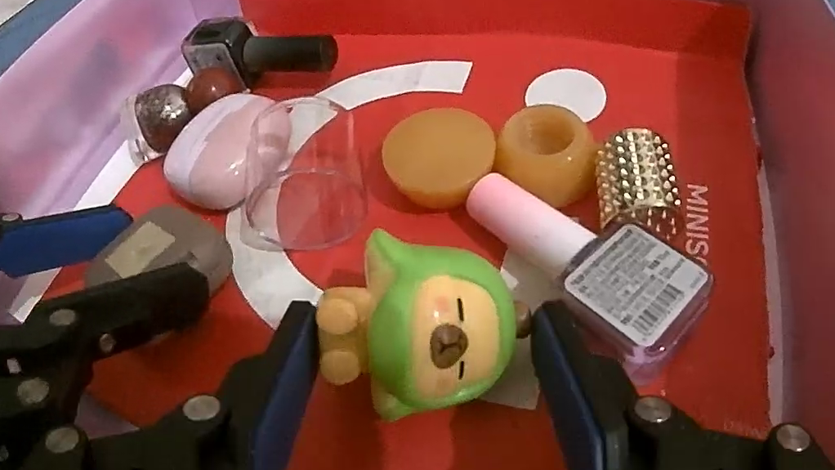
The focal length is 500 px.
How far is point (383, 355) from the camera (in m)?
0.104
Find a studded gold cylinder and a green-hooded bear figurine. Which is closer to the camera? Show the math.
Studded gold cylinder: at (638, 188), depth ≈ 13.5 cm
Green-hooded bear figurine: at (434, 320), depth ≈ 10.4 cm
Depths: 10.4 < 13.5
Closer: green-hooded bear figurine
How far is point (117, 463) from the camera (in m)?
0.061
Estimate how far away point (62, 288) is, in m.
0.168
